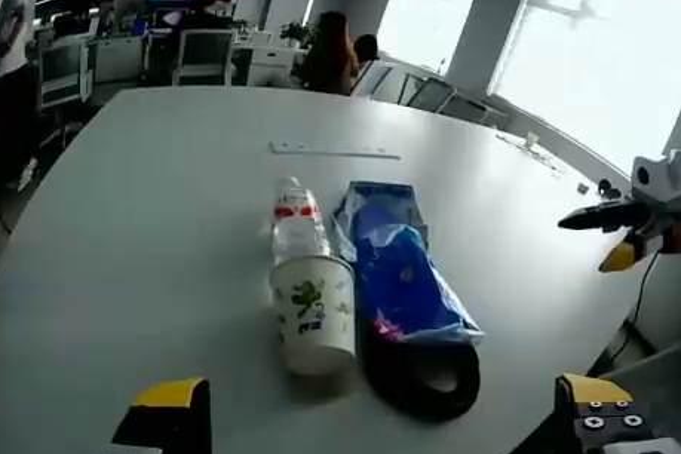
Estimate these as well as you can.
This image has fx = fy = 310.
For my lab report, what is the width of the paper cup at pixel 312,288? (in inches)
2.3 inches.
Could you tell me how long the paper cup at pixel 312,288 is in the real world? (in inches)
3.6 inches.
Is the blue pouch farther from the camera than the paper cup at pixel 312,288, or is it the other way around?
The blue pouch.
